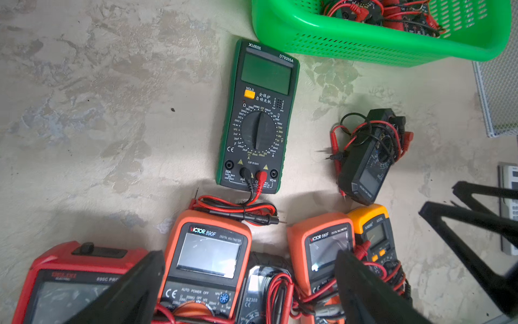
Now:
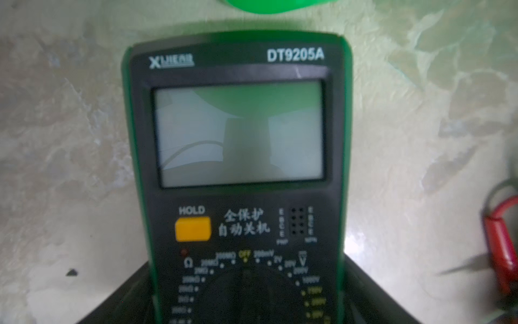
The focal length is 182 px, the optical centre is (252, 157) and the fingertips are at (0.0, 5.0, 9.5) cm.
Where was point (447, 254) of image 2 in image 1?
[319, 144]
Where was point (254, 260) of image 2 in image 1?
[264, 111]
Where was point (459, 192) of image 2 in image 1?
[323, 122]
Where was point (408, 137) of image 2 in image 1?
[309, 98]
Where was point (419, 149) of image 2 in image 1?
[312, 103]
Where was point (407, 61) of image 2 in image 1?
[311, 74]
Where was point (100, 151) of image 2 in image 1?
[200, 64]
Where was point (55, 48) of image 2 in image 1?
[194, 22]
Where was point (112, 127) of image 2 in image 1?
[208, 57]
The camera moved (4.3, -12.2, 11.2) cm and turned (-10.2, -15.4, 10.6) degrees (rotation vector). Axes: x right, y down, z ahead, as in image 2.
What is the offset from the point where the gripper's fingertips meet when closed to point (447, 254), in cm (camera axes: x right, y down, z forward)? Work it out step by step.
In image 1: (319, 144)
Lens distortion: small
Without the rotation = (319, 144) rotated by (10.2, 15.4, -10.6) degrees = (378, 86)
Disparity in y = 86 - 254 = -168 px
Pixels from centre = 86 - 157 = -71 px
Depth = (focal length * move down - pixels from centre * move ahead) / disparity = (182 * (-12.2) - (-71) * 11.2) / (-168) = (-2220.4 - (-795.2)) / (-168) = -1425.2 / (-168) = 8.5 cm
Right of the camera: about 9.2 cm
Down from the camera: about 4.2 cm
From the fingertips = (right, down, depth) - fingertips = (9.2, 4.2, 8.5) - (0.0, 5.0, 9.5) = (9.2, -0.8, -1.0) cm
Is that point where the fingertips would close? no
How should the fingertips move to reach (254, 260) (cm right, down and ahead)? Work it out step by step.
In image 1: (264, 111)
Lens distortion: small, but non-square pixels can throw off triangulation
Estimated depth: about 6.1 cm
Right of the camera: about 0.1 cm
Down from the camera: about 3.2 cm
From the fingertips = (right, down, depth) - fingertips = (0.1, 3.2, 6.1) - (0.0, 5.0, 9.5) = (0.1, -1.8, -3.4) cm
Is that point where the fingertips would close? no
